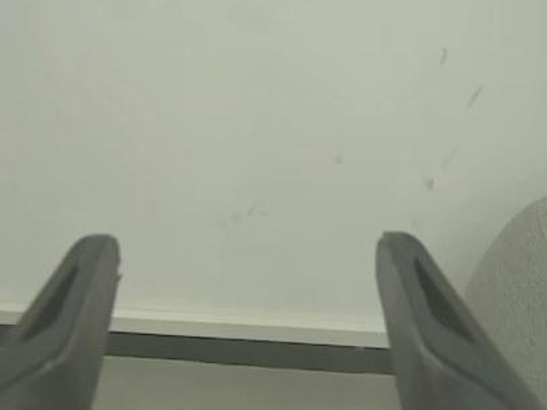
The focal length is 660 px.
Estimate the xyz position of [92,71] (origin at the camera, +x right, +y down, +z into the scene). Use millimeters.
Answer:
(-171, -126, 611)

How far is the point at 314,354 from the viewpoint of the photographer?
74.0 cm

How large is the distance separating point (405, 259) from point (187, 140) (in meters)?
0.547

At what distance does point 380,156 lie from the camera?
0.621 metres

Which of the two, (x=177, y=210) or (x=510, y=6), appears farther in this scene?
(x=177, y=210)

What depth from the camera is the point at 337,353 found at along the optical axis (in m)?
0.735

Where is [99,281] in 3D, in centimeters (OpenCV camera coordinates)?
(-2.6, 1.2, 9.8)

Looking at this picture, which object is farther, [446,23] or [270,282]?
[270,282]

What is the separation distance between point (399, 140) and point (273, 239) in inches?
6.55

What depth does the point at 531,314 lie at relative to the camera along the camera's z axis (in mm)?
405

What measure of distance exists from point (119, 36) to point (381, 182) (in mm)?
282

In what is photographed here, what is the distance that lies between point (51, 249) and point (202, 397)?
9.19 inches

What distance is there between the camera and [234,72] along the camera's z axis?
1.958ft

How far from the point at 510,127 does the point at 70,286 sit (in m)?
0.560

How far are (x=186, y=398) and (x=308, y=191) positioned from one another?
272 mm

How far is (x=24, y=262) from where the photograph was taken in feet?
2.397

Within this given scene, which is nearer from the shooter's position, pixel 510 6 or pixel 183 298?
pixel 510 6

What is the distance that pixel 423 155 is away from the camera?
61.5 cm

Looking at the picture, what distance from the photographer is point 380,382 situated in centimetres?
73.2

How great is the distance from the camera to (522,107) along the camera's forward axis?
0.583m

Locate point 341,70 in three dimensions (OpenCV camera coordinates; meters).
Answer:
(0.061, -0.121, 0.585)
